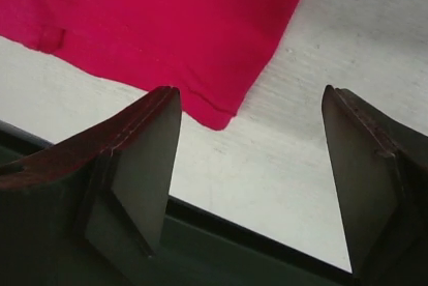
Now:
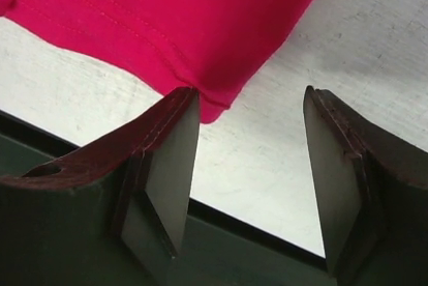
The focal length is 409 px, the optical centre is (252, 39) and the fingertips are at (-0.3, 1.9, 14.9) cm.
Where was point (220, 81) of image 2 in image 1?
[225, 91]
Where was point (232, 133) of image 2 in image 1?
[242, 144]
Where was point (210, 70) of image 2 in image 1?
[216, 81]
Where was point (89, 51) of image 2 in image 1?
[119, 77]
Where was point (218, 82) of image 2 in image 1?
[224, 92]
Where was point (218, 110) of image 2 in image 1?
[225, 117]
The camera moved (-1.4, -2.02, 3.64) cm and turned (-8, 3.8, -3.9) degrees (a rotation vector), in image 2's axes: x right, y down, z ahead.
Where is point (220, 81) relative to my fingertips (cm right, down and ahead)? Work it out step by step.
In image 1: (225, 91)
Lens distortion: small
Corrected for the turn = (225, 91) rotated by (8, -3.8, 3.9) degrees = (196, 31)
Shift in y = 31 − 81 = -50 px
Pixels from centre = 31 − 39 = -8 px
Depth = (focal length × move down − pixels from centre × move ahead) / shift = (409 × (-2.02) − (-8) × 3.64) / (-50) = (-826.18 − (-29.12)) / (-50) = -797.06 / (-50) = 15.9 cm
Right of the camera = (x − centre x) × depth / focal length = (220 − 252) × 15.9 / 409 = -1.2 cm
Down from the camera = (y − centre y) × depth / focal length = (81 − 39) × 15.9 / 409 = 1.6 cm
From the fingertips = (right, down, depth) − fingertips = (-1.2, 1.6, 15.9) − (-0.3, 1.9, 14.9) = (-0.9, -0.3, 1.0) cm
Between the fingers? maybe
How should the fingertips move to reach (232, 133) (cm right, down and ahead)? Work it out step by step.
In image 1: (242, 144)
Lens distortion: small
Corrected for the turn = (242, 144) rotated by (8, -3.8, 3.9) degrees = (210, 83)
Shift in y = 83 − 133 = -50 px
Pixels from centre = 83 − 39 = 44 px
Depth = (focal length × move down − pixels from centre × move ahead) / shift = (409 × (-2.02) − 44 × 3.64) / (-50) = (-826.18 − 160.16) / (-50) = -986.34 / (-50) = 19.7 cm
Right of the camera = (x − centre x) × depth / focal length = (232 − 252) × 19.7 / 409 = -1.0 cm
Down from the camera = (y − centre y) × depth / focal length = (133 − 39) × 19.7 / 409 = 4.5 cm
From the fingertips = (right, down, depth) − fingertips = (-1.0, 4.5, 19.7) − (-0.3, 1.9, 14.9) = (-0.7, 2.6, 4.8) cm
Between the fingers? no
